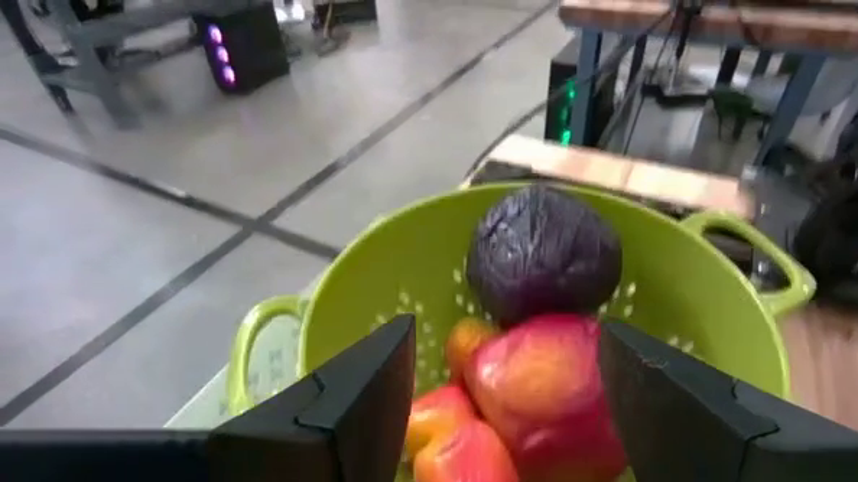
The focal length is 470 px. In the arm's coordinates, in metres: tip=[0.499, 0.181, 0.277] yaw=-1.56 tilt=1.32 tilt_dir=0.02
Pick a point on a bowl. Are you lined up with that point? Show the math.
Bowl: at (709, 312)
Spot straight below the gripper: (504, 455)
Gap right in the image ≈ 0.079 m
Gap up in the image ≈ 0.053 m
Image right, in the arm's axes = (cos(yaw), sin(yaw)) = (cos(-1.56), sin(-1.56)) = (0.011, -1.000)
Image up, in the arm's axes = (-sin(yaw), cos(yaw)) = (1.000, 0.011)
Move = gap right × image right + gap up × image up = 0.079 × (0.011, -1.000) + 0.053 × (1.000, 0.011) = (0.054, -0.078) m
Target = tip + move = (0.499, 0.181) + (0.054, -0.078) = (0.553, 0.103) m
Distance to move = √(0.054² + (-0.078)²) = 0.095 m
Lined up (within 0.02 m)? 0.095 ≥ 0.02, so no
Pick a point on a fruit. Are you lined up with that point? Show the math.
Fruit: at (538, 360)
Spot straight below the gripper: (504, 455)
Gap right in the image ≈ 0.011 m
Gap up in the image ≈ 0.021 m
Image right, in the arm's axes = (cos(yaw), sin(yaw)) = (cos(-1.56), sin(-1.56)) = (0.011, -1.000)
Image up, in the arm's axes = (-sin(yaw), cos(yaw)) = (1.000, 0.011)
Move = gap right × image right + gap up × image up = 0.011 × (0.011, -1.000) + 0.021 × (1.000, 0.011) = (0.021, -0.011) m
Target = tip + move = (0.499, 0.181) + (0.021, -0.011) = (0.520, 0.170) m
Distance to move = √(0.021² + (-0.011)²) = 0.024 m
Lined up (within 0.02 m)? 0.024 ≥ 0.02, so no
